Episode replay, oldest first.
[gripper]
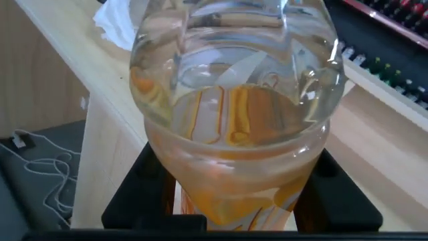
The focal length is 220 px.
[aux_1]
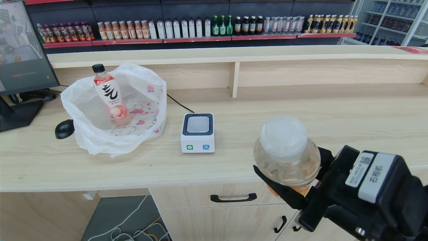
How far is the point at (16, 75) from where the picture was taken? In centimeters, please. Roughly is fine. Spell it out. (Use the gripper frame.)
ninety-two centimetres
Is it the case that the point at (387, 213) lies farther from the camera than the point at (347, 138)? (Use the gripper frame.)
no
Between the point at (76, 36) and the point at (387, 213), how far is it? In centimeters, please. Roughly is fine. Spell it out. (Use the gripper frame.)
seventy centimetres
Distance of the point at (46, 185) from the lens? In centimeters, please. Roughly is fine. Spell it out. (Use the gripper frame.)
one hundred three centimetres
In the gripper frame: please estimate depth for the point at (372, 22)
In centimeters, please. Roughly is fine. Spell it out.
one hundred fifty-three centimetres
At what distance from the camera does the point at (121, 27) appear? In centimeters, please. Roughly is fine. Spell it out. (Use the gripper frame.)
forty-three centimetres
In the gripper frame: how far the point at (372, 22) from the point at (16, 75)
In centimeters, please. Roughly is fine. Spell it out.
two hundred eleven centimetres
